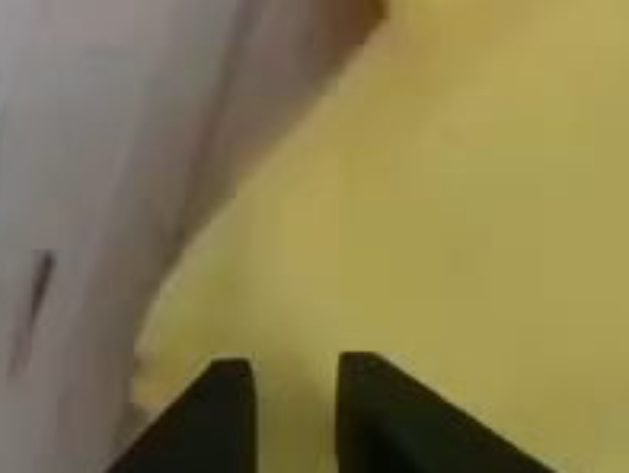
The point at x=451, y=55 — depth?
5.4 inches
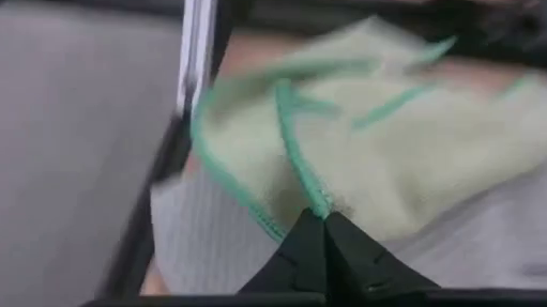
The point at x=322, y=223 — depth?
3.6 inches
